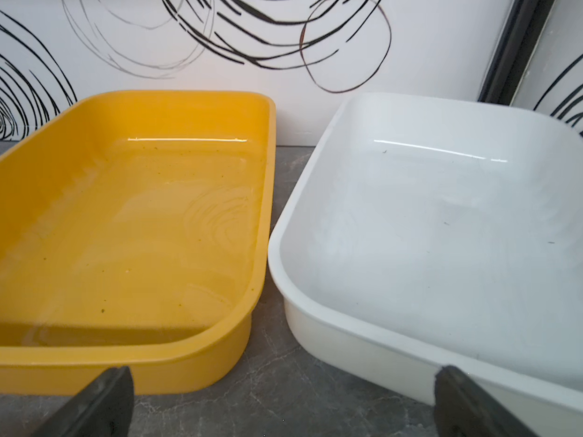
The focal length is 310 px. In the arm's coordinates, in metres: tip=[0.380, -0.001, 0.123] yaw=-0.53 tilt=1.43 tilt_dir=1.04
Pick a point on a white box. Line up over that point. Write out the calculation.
White box: at (474, 240)
Going straight down, the gripper lands: below the picture
Offset right in the picture ≈ 0.188 m
Offset up in the picture ≈ 0.190 m
Picture right, in the arm's axes = (cos(yaw), sin(yaw)) = (cos(-0.53), sin(-0.53)) = (0.863, -0.506)
Picture up, in the arm's axes = (-sin(yaw), cos(yaw)) = (0.506, 0.863)
Move = offset right · picture right + offset up · picture up = 0.188 · (0.863, -0.506) + 0.190 · (0.506, 0.863) = (0.258, 0.069) m
Goal = tip + move = (0.380, -0.001) + (0.258, 0.069) = (0.638, 0.068) m
Length of the move = √(0.258² + 0.069²) = 0.267 m
Lined up already (within 0.02 m)? 0.267 ≥ 0.02, so no
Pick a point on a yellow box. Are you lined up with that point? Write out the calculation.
Yellow box: at (133, 225)
Going straight down, the gripper lands: below the picture
Offset right in the picture ≈ -0.156 m
Offset up in the picture ≈ 0.202 m
Picture right, in the arm's axes = (cos(yaw), sin(yaw)) = (cos(-0.53), sin(-0.53)) = (0.863, -0.506)
Picture up, in the arm's axes = (-sin(yaw), cos(yaw)) = (0.506, 0.863)
Move = offset right · picture right + offset up · picture up = -0.156 · (0.863, -0.506) + 0.202 · (0.506, 0.863) = (-0.032, 0.253) m
Goal = tip + move = (0.380, -0.001) + (-0.032, 0.253) = (0.348, 0.252) m
Length of the move = √((-0.032)² + 0.253²) = 0.255 m
Lined up (within 0.02 m)? 0.255 ≥ 0.02, so no
